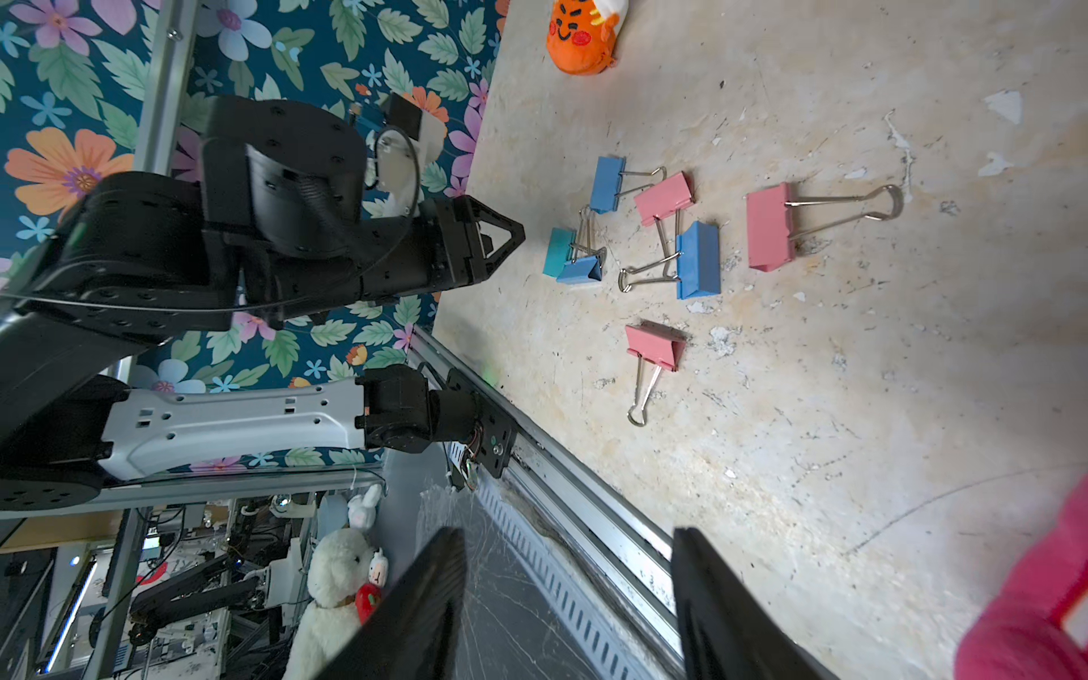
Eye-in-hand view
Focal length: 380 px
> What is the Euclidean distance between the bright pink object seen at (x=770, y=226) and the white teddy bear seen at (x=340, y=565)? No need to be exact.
Around 80 centimeters.
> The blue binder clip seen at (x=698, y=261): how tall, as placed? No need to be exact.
Its top is 2 centimeters up.
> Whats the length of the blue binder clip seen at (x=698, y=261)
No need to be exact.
Around 5 centimeters long.
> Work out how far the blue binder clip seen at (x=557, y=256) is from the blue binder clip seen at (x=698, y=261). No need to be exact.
The distance is about 18 centimeters.
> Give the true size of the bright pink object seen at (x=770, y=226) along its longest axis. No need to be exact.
Approximately 5 centimeters.
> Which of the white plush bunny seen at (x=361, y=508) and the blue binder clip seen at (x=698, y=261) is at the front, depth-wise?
The blue binder clip, I think.
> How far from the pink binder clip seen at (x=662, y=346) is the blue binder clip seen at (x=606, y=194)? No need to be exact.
It comes to 17 centimeters.
